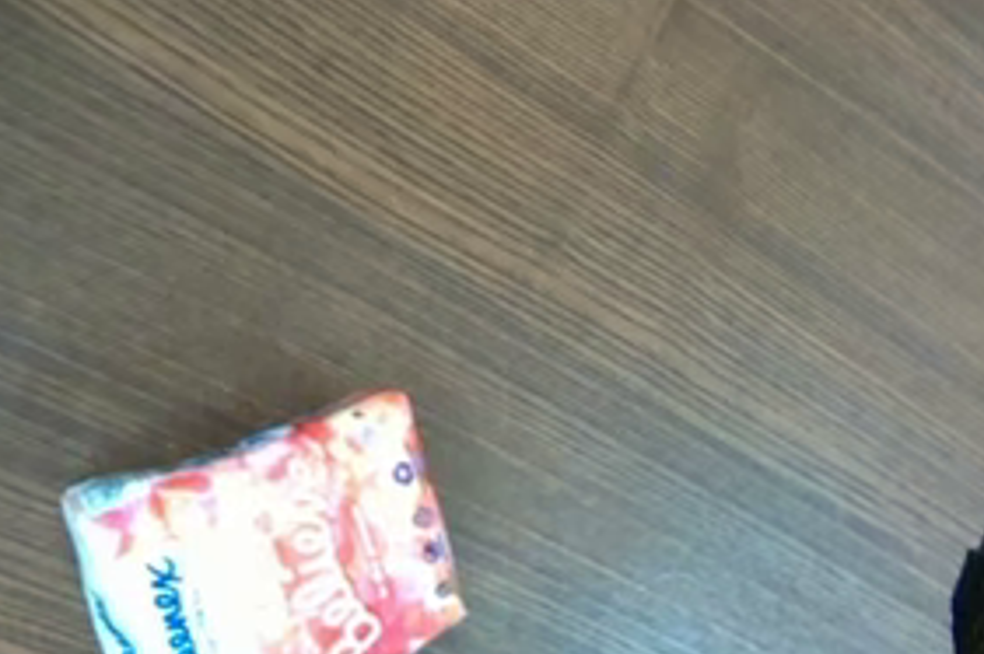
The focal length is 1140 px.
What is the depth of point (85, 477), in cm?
24.8
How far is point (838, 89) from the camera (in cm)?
33.8
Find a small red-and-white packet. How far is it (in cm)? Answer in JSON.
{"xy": [260, 554], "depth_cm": 22.4}
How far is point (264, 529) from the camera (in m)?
0.23
